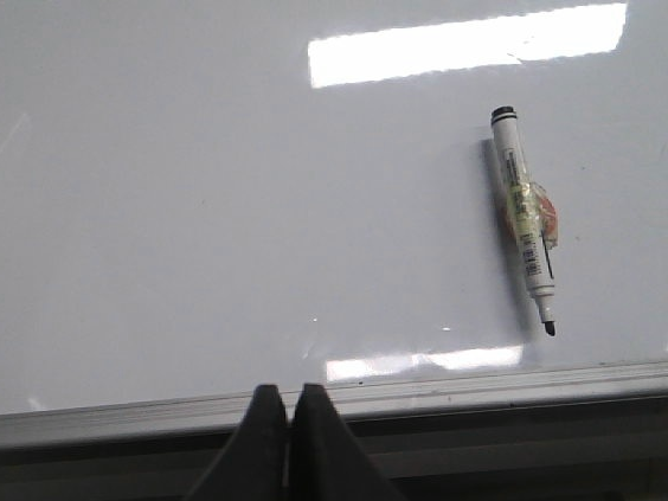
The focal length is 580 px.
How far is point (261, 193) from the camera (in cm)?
36.9
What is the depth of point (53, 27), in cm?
40.9
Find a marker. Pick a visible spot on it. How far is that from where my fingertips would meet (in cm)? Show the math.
Where the fingertips would meet: at (287, 426), depth ≈ 11.6 cm
Marker: at (524, 207), depth ≈ 33.4 cm
Forward = object depth − fingertip depth = 33.4 − 11.6 = 21.8 cm
Right of the fingertips ≈ 13.4 cm
Down from the fingertips ≈ -6.3 cm
Straight-line distance = √(forward² + right² + down²) = √(21.8² + 13.4² + (-6.3)²) = 26.4 cm
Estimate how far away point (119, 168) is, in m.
0.38
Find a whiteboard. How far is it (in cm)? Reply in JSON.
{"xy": [187, 219], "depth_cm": 36.6}
